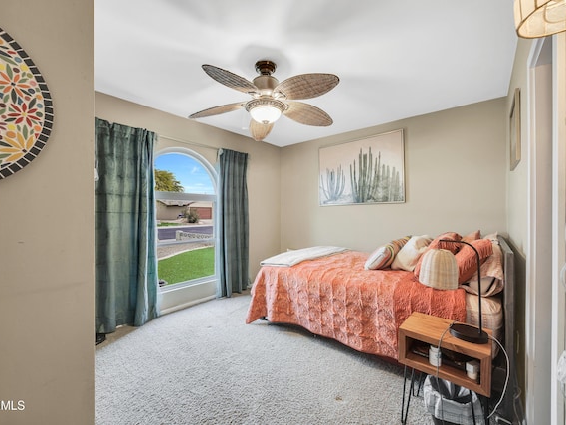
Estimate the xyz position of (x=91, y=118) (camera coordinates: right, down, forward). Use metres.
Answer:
(-0.74, -0.36, 0.91)

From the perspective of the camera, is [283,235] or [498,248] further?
[283,235]

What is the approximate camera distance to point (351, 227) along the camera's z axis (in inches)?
150

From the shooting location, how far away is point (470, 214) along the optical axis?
2925 millimetres

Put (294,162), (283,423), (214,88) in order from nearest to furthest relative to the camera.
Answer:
(283,423), (214,88), (294,162)

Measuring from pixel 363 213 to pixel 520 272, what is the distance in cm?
203

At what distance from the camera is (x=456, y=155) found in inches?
119

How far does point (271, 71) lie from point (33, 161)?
1804 mm

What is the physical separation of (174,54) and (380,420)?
291cm

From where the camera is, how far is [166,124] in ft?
9.92

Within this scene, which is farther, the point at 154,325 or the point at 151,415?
the point at 154,325

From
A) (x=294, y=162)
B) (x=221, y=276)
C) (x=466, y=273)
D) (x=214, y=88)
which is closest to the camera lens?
(x=466, y=273)

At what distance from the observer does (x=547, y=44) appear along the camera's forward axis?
1204 mm

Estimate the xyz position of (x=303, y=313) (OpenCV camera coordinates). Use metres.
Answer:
(0.20, 0.99, 2.44)

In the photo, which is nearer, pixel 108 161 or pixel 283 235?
pixel 108 161

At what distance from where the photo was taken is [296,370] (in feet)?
6.44

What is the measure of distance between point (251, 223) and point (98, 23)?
2981mm

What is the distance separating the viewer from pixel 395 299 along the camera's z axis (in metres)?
1.92

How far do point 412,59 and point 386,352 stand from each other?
233cm

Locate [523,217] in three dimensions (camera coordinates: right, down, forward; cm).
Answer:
(147, 3, 159)

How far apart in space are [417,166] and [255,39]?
2.53 meters

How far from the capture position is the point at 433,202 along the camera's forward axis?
3.16 meters

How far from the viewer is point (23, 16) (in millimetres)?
754
